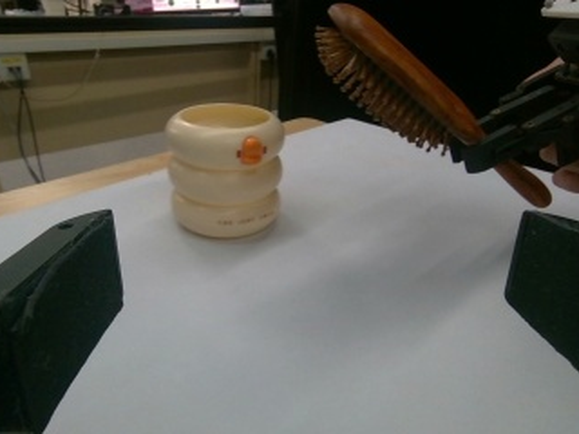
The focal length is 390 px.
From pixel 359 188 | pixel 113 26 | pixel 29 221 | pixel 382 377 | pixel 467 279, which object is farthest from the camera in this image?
pixel 113 26

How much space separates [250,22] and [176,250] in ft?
4.272

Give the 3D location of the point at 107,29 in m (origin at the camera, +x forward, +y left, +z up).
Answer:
(1.079, 0.514, 0.529)

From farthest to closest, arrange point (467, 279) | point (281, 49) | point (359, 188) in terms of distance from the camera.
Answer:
point (281, 49) > point (359, 188) > point (467, 279)

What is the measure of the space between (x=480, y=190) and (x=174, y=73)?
4.783ft

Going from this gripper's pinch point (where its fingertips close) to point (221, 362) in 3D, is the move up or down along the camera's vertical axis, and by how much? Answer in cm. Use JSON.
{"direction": "down", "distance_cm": 8.7}

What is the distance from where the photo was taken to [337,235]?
0.371 metres

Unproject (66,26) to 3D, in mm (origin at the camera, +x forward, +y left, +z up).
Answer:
(1002, 590, 504)

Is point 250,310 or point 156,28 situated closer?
point 250,310

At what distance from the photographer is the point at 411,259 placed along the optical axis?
345 mm

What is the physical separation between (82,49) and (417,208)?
55.50 inches

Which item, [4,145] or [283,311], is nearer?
[283,311]

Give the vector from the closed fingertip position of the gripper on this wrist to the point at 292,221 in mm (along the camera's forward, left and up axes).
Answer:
(277, 3, -2)

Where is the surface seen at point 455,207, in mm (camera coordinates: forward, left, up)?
(434, -179, 11)

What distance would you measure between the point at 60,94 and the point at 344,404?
153.9cm

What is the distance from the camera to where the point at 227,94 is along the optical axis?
181.6 cm

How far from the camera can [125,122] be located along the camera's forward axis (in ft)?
5.127

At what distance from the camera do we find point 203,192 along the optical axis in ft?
1.060

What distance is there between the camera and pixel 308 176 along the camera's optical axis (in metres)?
0.486

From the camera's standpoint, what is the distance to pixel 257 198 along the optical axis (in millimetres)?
337

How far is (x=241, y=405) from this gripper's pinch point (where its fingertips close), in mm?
147

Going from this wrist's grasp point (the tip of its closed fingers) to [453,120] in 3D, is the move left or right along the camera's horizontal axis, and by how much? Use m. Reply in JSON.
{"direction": "right", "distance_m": 0.102}

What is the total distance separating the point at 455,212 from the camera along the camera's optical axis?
1.389ft

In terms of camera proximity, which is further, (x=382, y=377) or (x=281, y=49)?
(x=281, y=49)

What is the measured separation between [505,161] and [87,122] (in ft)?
5.027

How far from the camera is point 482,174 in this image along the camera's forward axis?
1.687 ft

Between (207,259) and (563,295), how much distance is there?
27.6cm
